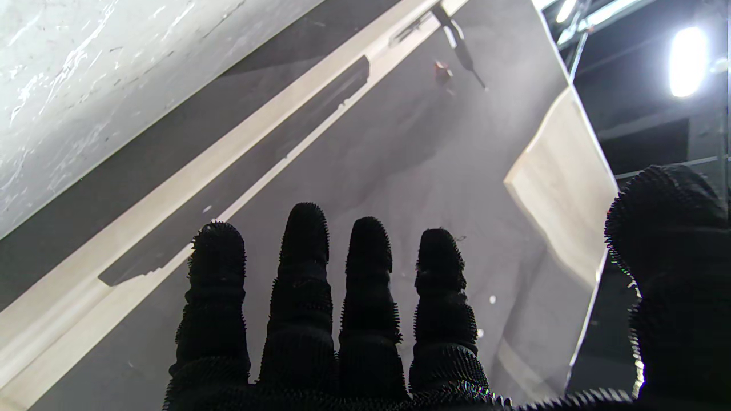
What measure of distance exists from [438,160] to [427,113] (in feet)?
0.367

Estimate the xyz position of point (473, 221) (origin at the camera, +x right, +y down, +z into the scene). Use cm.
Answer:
(27.9, 3.0, 77.5)

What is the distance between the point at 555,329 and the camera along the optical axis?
913 mm

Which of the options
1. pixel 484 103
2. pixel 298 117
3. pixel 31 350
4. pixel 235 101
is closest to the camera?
pixel 31 350

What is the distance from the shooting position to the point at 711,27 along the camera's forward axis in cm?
227.7

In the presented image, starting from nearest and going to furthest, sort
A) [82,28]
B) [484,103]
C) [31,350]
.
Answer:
[82,28] < [31,350] < [484,103]

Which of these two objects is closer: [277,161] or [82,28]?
[82,28]

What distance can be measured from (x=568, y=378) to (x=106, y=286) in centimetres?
116.4

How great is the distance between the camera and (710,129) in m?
2.509

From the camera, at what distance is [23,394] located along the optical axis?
1.128ft

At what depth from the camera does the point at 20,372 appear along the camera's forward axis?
344 mm

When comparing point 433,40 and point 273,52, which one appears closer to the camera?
point 273,52

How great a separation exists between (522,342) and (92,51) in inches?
39.13

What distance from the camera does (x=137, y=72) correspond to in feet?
1.023

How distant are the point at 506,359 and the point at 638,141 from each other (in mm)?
3295

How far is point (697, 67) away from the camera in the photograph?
239.4 centimetres

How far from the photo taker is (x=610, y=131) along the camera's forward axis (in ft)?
10.245

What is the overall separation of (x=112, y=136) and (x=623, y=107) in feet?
13.114

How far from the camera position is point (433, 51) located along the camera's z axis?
751mm

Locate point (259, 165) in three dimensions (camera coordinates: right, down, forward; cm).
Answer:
(-16.7, -7.3, 51.6)

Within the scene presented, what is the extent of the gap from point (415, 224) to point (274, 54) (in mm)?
428

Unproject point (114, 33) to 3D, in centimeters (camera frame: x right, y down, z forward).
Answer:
(-19.6, -14.0, 24.5)

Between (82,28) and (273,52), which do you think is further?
(273,52)
